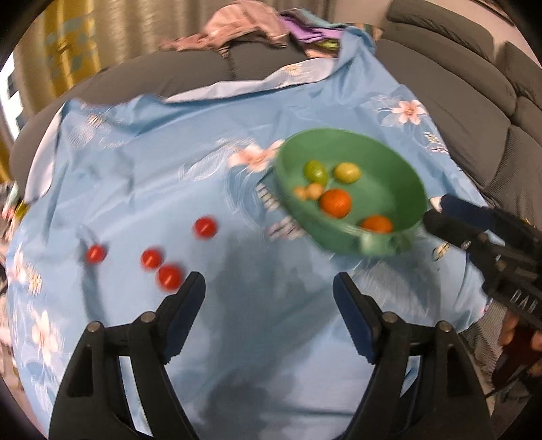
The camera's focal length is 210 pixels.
Sweeping your eyes across the image from left to right, which do you reach first, the green fruit near (315, 171) or the dark red tomato near (206, 228)? Format: JSON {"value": "the dark red tomato"}
After turning this image a quarter turn counterclockwise, is the green fruit near (315, 171) below or above the dark red tomato near (206, 228)? Format: JSON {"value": "above"}
If the robot grabbed at the view's centre and missed the green bowl near (390, 190), on which side of the green bowl near (390, 190) did that attempt land, right or left? Format: JSON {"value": "left"}
